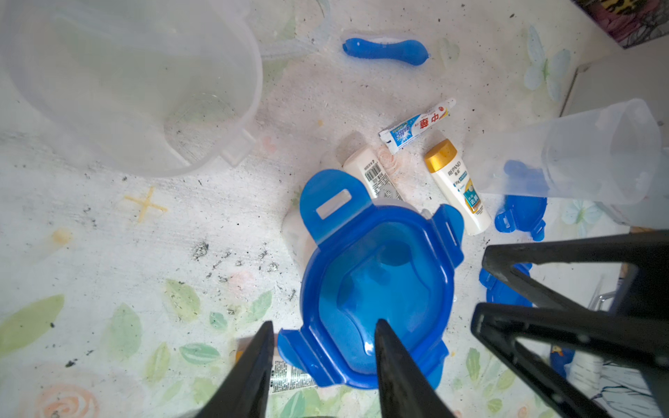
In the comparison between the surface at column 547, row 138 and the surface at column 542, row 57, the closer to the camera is the surface at column 547, row 138.
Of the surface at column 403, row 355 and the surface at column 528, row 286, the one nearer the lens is the surface at column 403, row 355.
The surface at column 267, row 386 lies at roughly 9 cm from the camera.
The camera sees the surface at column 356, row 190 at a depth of 11 cm.
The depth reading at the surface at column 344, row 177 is 11 cm.
